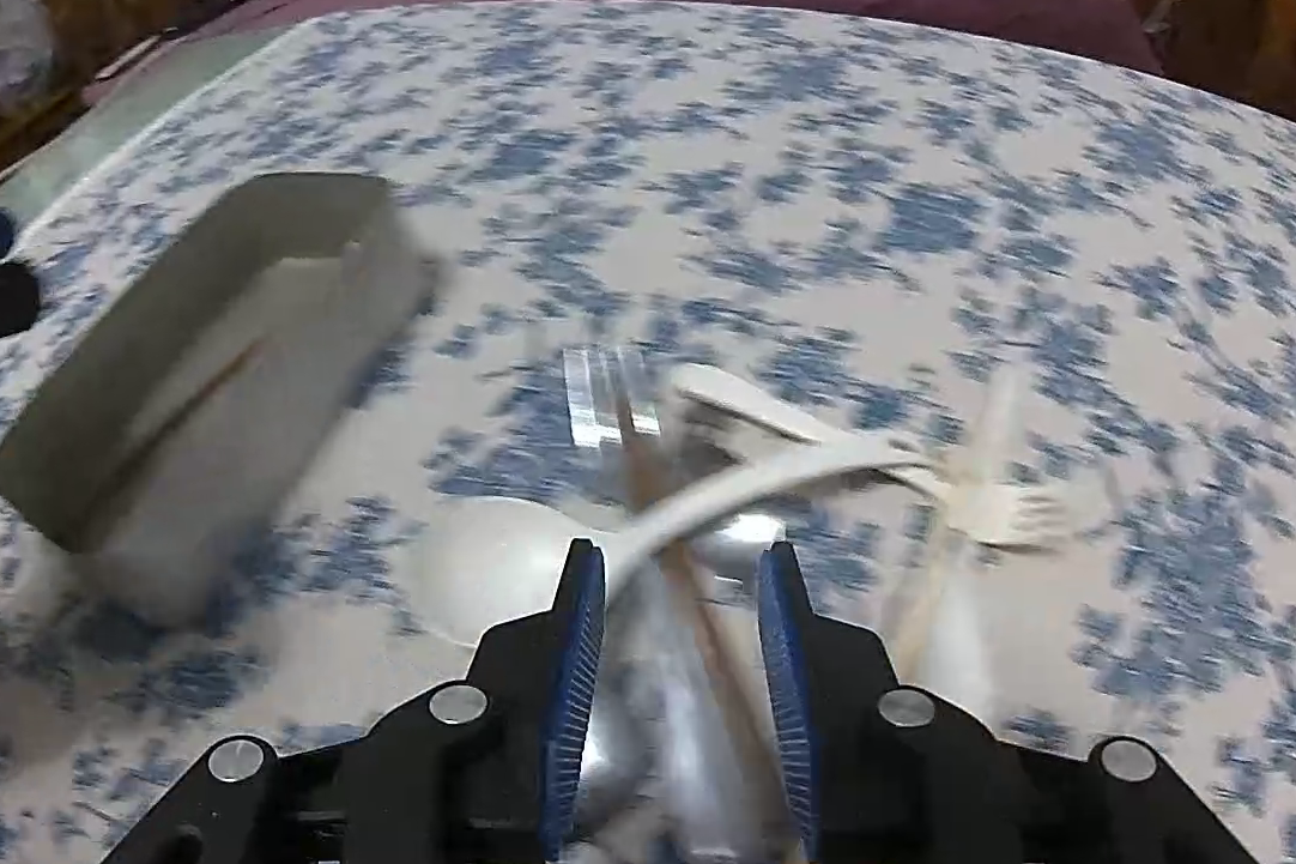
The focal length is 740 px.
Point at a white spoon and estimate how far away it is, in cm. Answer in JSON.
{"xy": [489, 557], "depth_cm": 22.1}
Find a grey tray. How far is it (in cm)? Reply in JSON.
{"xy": [169, 362], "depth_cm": 30.1}
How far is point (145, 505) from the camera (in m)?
0.186
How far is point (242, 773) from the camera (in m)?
0.061
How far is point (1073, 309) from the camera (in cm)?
28.9
